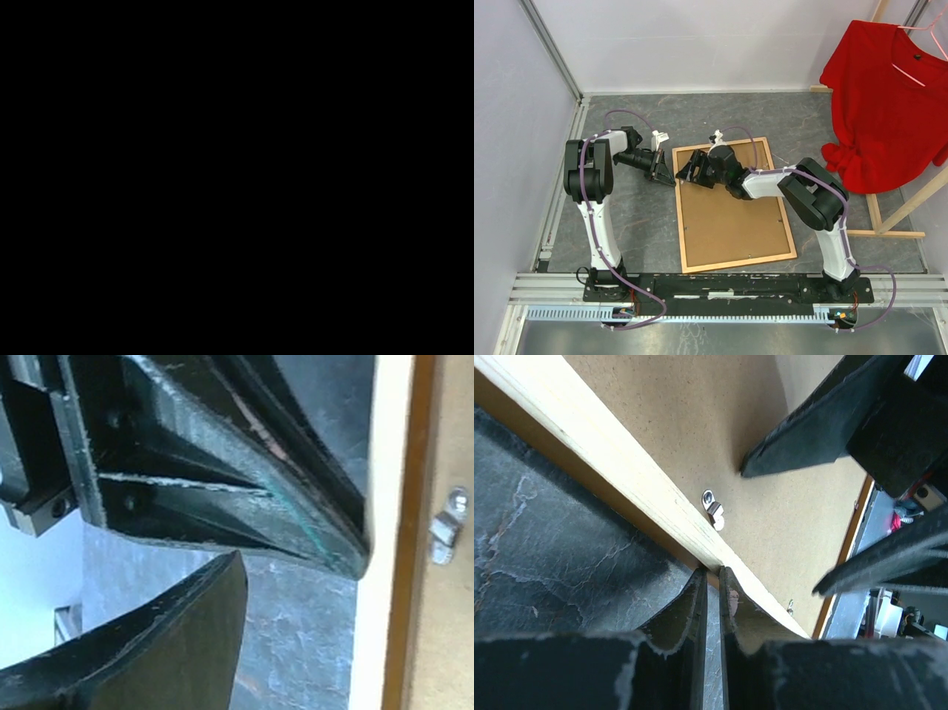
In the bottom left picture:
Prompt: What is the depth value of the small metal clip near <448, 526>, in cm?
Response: Maybe 16 centimetres.

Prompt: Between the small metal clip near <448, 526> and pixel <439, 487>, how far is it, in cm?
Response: Roughly 1 centimetre.

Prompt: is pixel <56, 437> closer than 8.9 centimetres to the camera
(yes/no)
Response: No.

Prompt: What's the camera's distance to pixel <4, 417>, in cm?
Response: 18 centimetres.

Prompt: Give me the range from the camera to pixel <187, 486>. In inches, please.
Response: Close to 8 inches.

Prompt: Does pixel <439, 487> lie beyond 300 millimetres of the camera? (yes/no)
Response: No.

